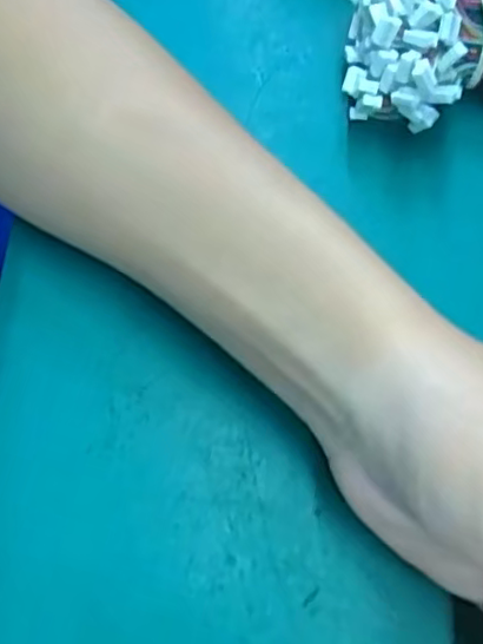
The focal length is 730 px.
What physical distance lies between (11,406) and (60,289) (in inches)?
1.79

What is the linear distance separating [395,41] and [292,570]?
0.638 ft

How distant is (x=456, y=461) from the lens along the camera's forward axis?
174mm

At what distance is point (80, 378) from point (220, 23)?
18.9 cm

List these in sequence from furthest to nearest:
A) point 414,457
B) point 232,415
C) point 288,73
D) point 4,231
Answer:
point 4,231
point 288,73
point 232,415
point 414,457

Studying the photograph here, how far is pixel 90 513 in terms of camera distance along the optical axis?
0.809 feet

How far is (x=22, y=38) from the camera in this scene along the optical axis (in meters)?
0.247

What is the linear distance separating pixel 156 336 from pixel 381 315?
0.096 meters

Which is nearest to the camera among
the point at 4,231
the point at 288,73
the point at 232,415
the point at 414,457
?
the point at 414,457

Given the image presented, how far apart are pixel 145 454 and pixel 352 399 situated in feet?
0.286

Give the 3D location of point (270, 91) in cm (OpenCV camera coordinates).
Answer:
(1.3, -10.5, 32.0)

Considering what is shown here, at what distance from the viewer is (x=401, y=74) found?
27.6 centimetres

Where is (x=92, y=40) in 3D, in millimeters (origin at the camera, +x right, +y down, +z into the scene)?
(-53, -100, 247)

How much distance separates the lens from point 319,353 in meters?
0.206

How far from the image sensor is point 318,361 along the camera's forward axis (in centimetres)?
20.7

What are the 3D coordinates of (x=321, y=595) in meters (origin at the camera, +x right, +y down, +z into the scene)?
(0.024, 0.083, 0.242)

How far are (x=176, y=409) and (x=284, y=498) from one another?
1.84 inches

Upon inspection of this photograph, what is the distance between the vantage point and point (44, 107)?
24.3 centimetres

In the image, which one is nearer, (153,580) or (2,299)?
(153,580)

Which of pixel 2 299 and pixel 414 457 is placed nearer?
pixel 414 457

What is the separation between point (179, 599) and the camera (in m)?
0.239

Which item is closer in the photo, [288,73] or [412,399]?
[412,399]

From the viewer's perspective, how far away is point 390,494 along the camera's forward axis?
19.7 centimetres
